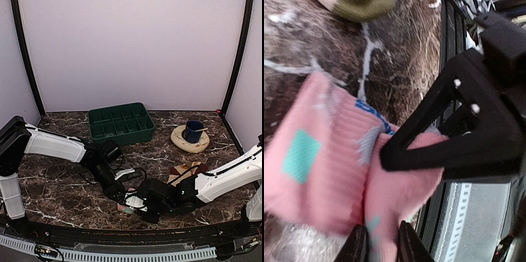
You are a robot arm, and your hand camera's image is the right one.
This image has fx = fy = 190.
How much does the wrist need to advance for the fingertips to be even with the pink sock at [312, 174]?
0.007 m.

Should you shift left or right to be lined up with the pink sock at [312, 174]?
Left.

